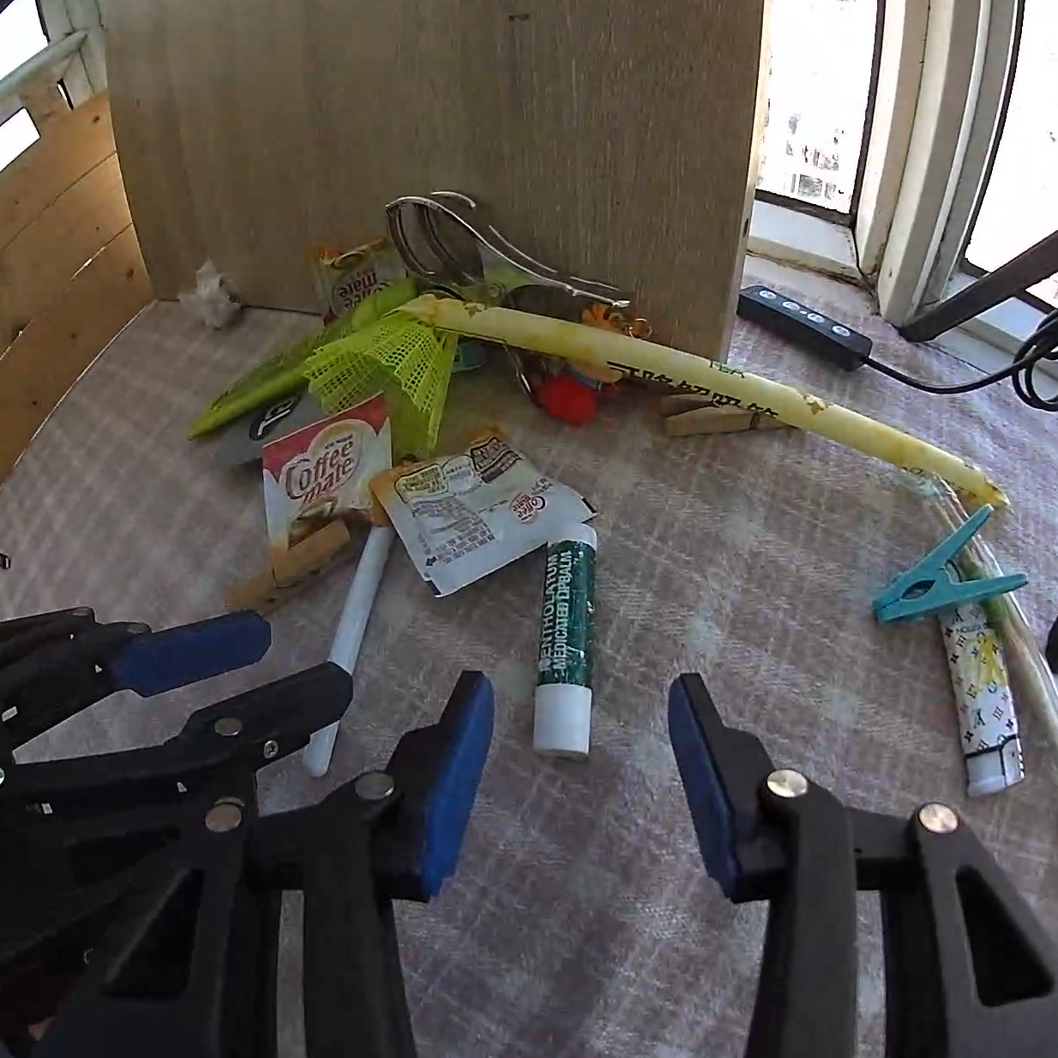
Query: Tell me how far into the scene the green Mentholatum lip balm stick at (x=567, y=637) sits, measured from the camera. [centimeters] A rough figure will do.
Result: roughly 14 cm
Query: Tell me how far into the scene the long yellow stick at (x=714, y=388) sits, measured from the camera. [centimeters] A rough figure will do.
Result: roughly 16 cm
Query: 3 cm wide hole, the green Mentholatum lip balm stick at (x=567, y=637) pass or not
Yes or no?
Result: yes
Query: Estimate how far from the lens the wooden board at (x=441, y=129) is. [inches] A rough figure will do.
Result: roughly 6 in
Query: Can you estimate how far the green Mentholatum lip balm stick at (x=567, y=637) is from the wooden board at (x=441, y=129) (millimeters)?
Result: roughly 193 mm
